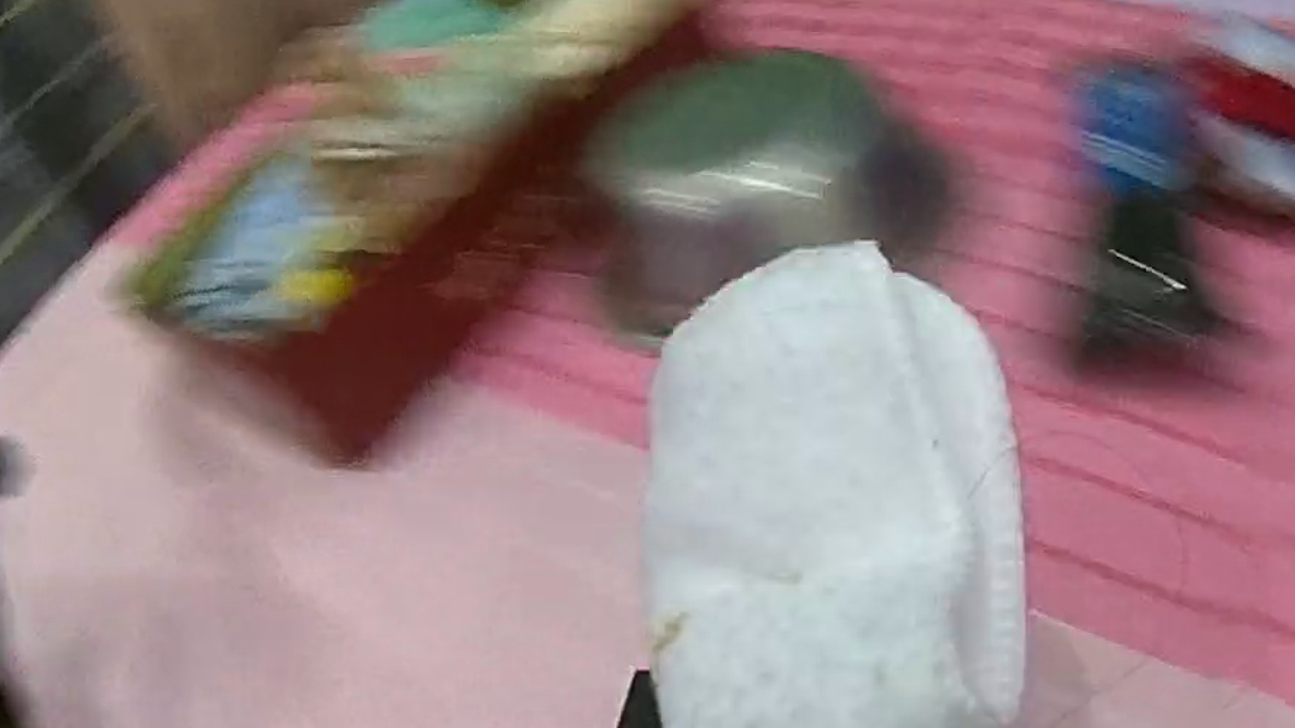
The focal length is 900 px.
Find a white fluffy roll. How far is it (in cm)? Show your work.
Pixel: (838, 531)
Edges: (641, 560), (1024, 531)
Apparent size = √((1024 − 641)² + (560 − 531)²) = 384 px
Actual size ≈ 4.6 cm
Depth = focal length × actual size ÷ apparent size = 900 × 4.6 ÷ 384 = 10.8 cm
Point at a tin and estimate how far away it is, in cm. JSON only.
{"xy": [429, 225], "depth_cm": 25.7}
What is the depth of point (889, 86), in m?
0.324
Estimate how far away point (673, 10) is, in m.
0.317
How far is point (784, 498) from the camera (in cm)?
10.3
